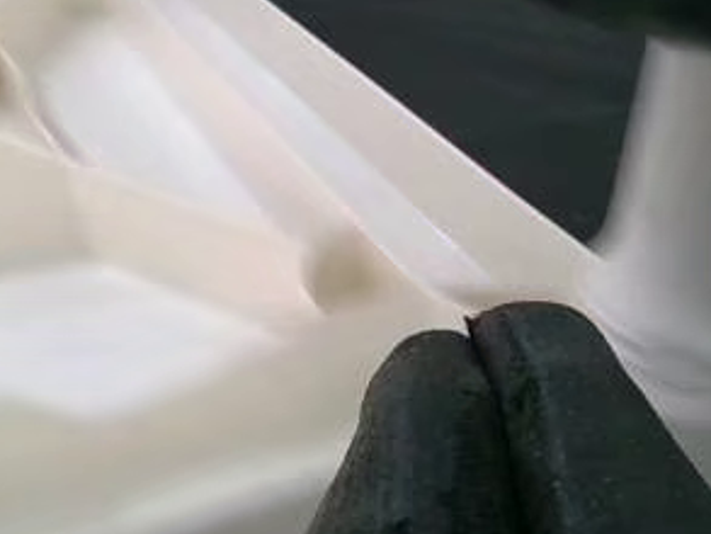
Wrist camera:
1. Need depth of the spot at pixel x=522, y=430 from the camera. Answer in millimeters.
That's 75 millimeters.
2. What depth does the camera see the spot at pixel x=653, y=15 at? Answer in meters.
Roughly 0.176 meters from the viewpoint.
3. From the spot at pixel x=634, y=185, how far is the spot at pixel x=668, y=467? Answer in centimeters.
roughly 16.0 centimeters
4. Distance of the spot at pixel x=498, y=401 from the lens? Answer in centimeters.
It's about 8.0 centimeters away.
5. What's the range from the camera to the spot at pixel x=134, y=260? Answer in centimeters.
Around 26.6 centimeters.
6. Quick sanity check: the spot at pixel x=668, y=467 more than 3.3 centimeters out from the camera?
Yes
